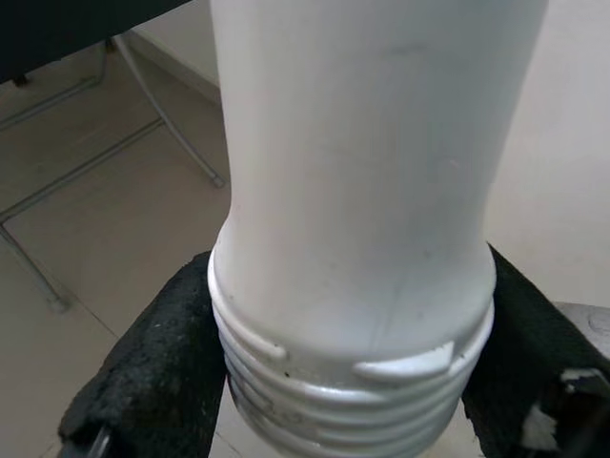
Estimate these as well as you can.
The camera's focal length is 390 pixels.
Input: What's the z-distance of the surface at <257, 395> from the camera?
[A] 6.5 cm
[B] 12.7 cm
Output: A
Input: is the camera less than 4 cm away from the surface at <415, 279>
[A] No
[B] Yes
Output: A
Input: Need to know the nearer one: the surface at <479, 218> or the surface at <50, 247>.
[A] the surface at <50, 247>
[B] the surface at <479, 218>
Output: B
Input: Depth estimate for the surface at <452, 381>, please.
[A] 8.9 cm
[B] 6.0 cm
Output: B
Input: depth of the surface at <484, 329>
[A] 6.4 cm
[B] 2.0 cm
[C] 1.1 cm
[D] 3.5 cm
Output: A
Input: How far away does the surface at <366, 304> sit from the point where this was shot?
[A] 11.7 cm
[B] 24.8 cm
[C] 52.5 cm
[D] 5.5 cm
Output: D
